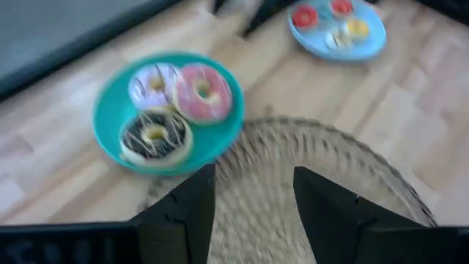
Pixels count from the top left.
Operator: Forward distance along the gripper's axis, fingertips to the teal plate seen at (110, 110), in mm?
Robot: 220 mm from the fingertips.
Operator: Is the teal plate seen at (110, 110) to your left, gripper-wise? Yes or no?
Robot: Yes
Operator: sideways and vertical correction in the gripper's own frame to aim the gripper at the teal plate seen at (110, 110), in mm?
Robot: You'd move 185 mm to the left and 24 mm down.
